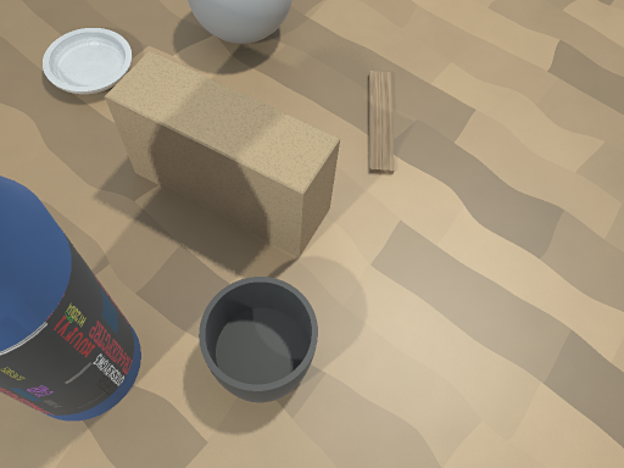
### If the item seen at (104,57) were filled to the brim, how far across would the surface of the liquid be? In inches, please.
1.8 inches

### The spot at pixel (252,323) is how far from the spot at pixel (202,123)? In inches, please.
3.9 inches

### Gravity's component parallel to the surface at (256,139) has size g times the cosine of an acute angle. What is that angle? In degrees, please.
90°

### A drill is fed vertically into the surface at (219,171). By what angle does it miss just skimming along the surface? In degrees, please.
0°

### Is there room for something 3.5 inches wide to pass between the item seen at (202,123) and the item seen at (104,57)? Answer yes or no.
no

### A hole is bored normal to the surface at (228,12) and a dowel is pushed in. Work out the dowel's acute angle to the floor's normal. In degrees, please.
77°

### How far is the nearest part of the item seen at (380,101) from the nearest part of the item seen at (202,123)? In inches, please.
1.4 inches

